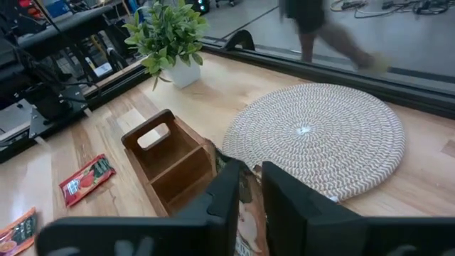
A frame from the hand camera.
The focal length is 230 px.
**Question:** Seen through the back of a slide of this image, which side holds the red sachet @ column 94, row 174, left or right?
1. left
2. right
**Answer:** 2.

**Question:** Cropping away the upper part of the picture bit by bit, which of the packet @ column 18, row 234 or the red sachet @ column 94, row 174 is the last to remain?
1. the packet
2. the red sachet
**Answer:** 1.

**Question:** Which way, left or right, would the red sachet @ column 94, row 174 travel in the picture if someone kicked it straight away from the packet @ column 18, row 234?
1. left
2. right
**Answer:** 2.

